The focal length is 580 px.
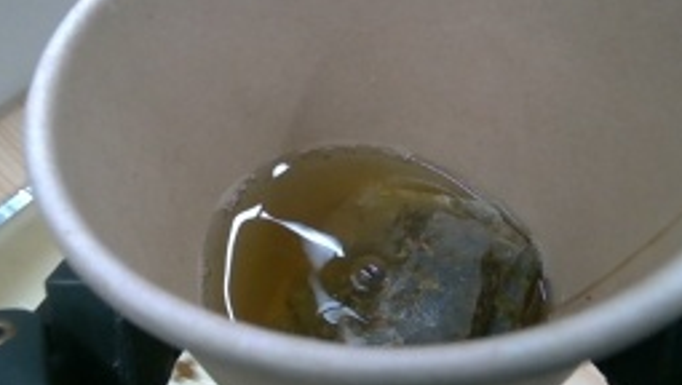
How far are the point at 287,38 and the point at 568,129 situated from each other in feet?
0.16

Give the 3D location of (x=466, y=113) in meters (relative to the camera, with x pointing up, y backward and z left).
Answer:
(0.015, -0.110, -0.024)

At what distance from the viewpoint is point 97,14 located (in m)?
0.07

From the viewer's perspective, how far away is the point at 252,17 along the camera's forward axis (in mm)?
91

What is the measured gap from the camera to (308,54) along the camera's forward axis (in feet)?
0.33

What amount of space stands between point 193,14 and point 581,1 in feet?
0.18

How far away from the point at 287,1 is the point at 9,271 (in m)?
0.24

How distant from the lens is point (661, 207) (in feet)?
0.25

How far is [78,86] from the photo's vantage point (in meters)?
0.07

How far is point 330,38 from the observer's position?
10.0cm

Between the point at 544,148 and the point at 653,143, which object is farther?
the point at 544,148

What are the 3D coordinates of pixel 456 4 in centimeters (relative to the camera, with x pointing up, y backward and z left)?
(3.1, -9.3, -1.9)

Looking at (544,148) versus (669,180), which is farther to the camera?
(544,148)

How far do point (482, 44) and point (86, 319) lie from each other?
0.07 meters

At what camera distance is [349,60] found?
0.10 meters

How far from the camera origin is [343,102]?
0.12 m

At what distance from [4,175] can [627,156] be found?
12.31 inches

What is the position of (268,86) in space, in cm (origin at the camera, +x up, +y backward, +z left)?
(1.9, -10.2, 1.3)

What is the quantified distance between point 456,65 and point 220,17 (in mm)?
42

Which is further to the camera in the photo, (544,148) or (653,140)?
(544,148)

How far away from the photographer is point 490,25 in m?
0.09
